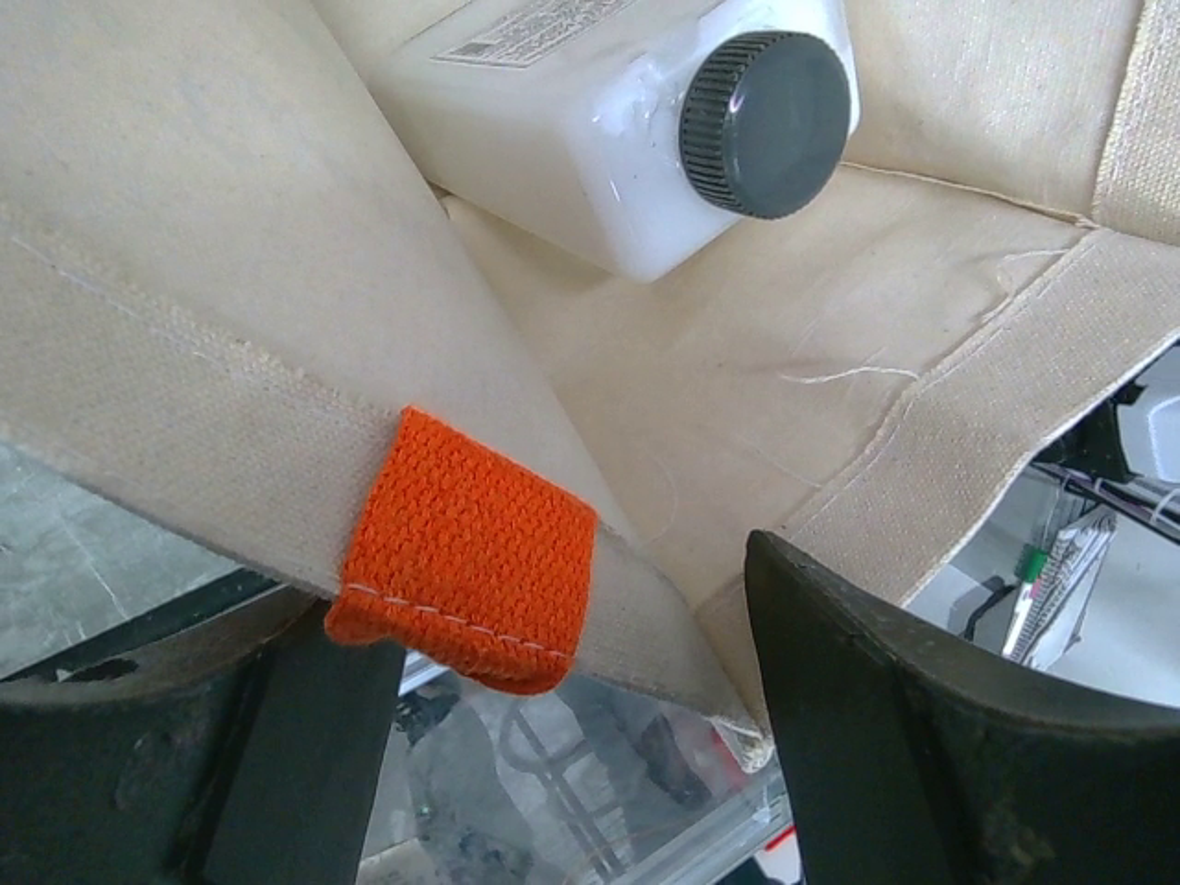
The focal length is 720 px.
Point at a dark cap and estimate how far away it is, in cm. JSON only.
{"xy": [701, 111], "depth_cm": 14.5}
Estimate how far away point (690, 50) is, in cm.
14.5
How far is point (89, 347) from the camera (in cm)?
6.2
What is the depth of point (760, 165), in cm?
14.6
